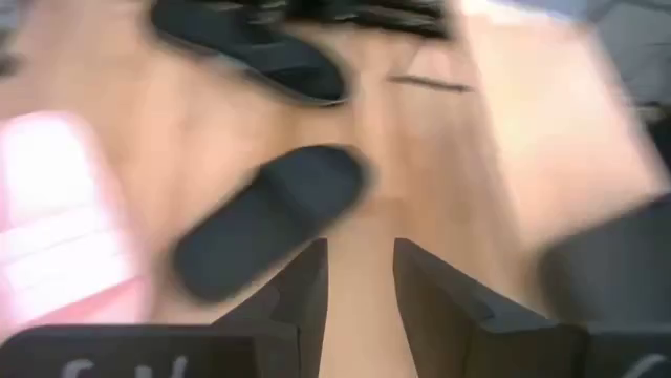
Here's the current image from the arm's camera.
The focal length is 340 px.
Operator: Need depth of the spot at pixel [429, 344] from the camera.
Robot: Roughly 77 millimeters
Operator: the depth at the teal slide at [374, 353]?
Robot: Not in this picture
